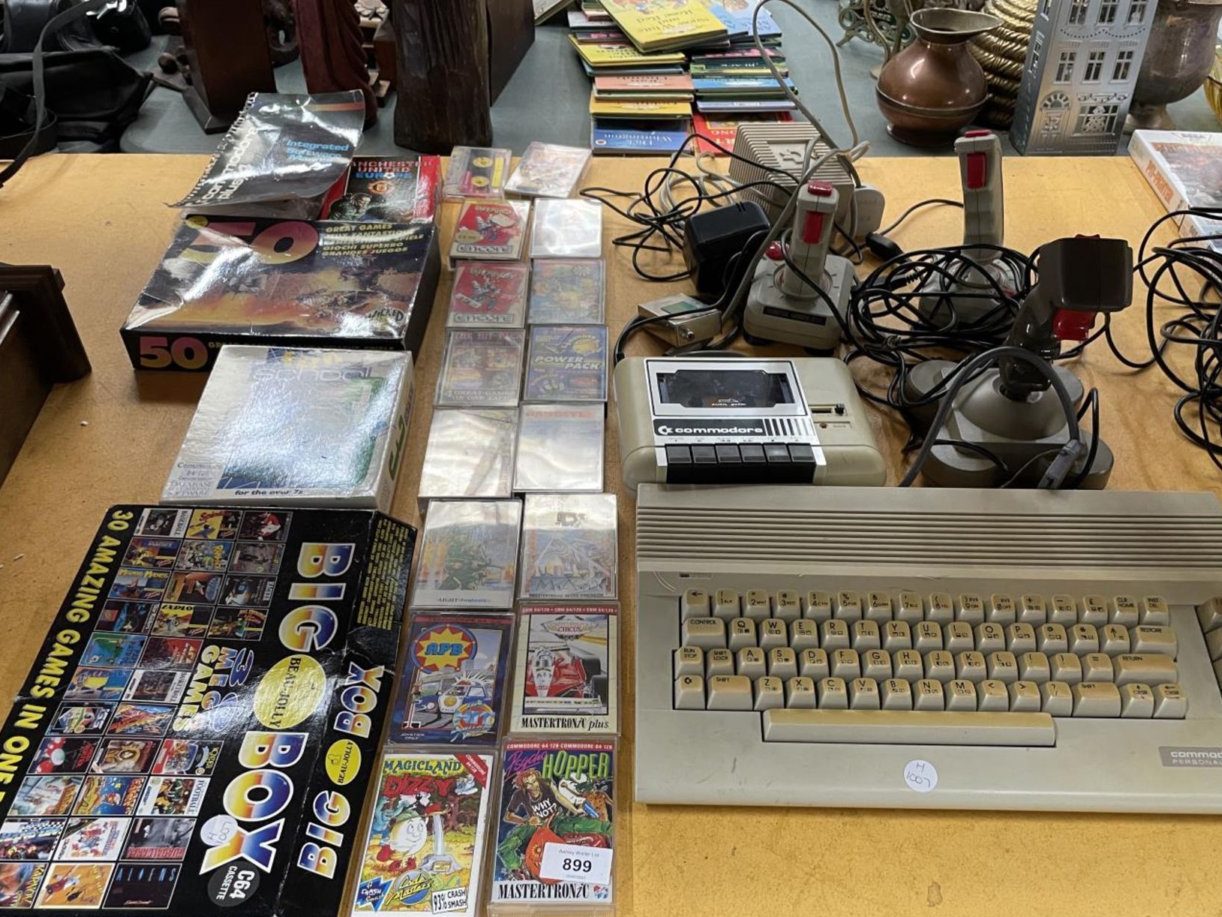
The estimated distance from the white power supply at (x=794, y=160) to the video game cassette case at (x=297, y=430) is 0.504 meters.
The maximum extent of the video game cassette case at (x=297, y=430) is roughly 0.164 meters.
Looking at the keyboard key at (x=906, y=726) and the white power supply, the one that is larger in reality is the keyboard key.
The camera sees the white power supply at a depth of 1.193 meters.
